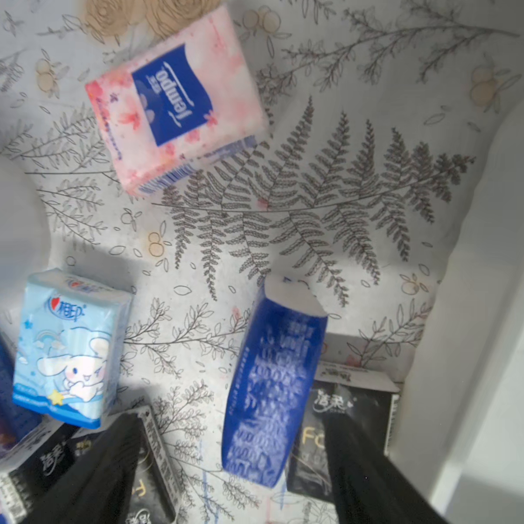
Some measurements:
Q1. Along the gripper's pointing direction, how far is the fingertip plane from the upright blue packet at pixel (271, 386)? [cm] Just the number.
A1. 2.1

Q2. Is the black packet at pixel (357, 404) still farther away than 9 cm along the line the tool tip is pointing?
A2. nope

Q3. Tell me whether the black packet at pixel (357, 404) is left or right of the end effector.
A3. right

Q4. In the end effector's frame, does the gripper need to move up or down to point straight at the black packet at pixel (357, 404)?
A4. down

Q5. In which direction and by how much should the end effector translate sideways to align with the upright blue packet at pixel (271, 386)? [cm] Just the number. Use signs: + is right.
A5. +1.5

